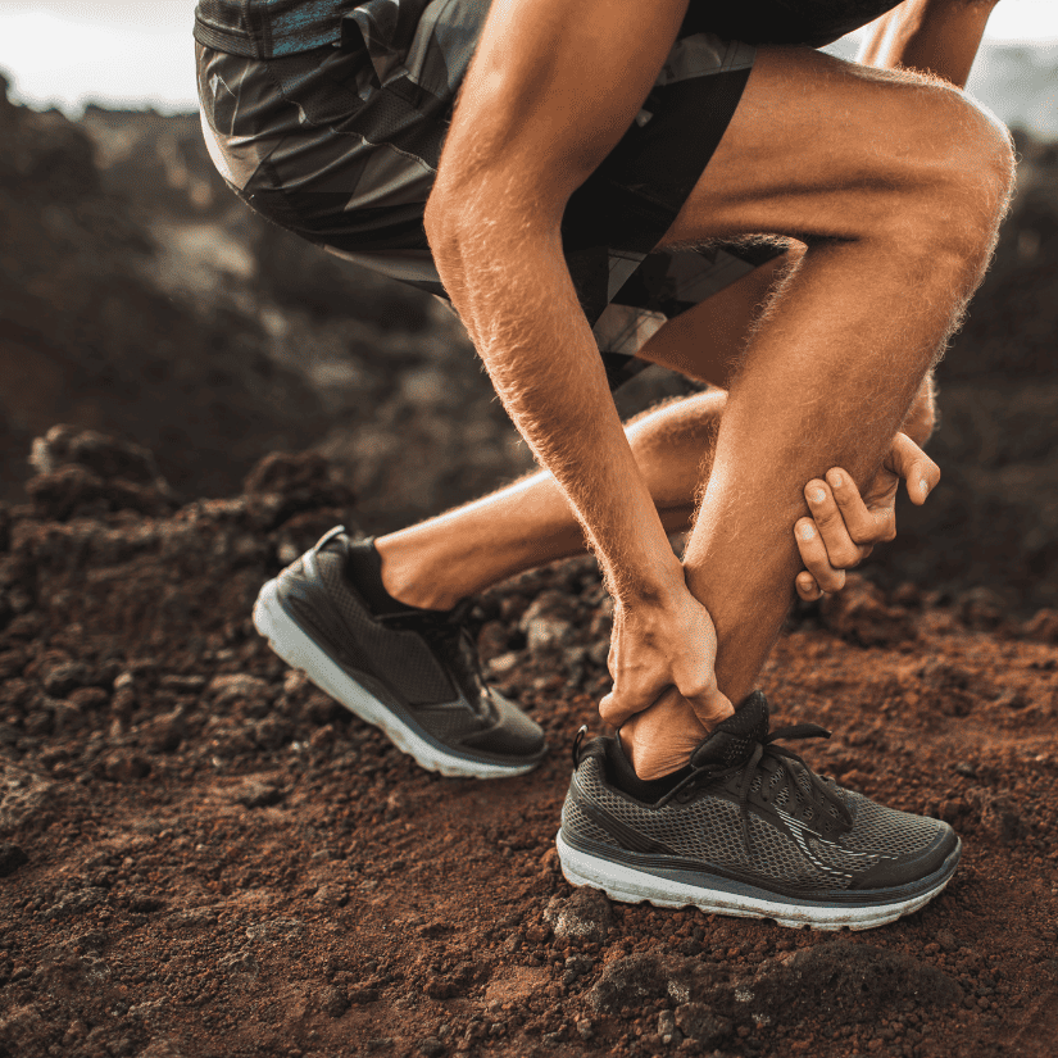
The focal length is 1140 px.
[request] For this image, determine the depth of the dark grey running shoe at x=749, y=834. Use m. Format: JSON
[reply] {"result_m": 0.843}
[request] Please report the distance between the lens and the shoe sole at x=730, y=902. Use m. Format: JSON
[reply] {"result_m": 0.838}
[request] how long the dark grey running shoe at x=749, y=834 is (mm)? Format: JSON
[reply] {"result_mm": 292}
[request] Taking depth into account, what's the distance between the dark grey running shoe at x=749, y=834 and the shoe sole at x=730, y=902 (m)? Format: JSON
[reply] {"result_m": 0.051}
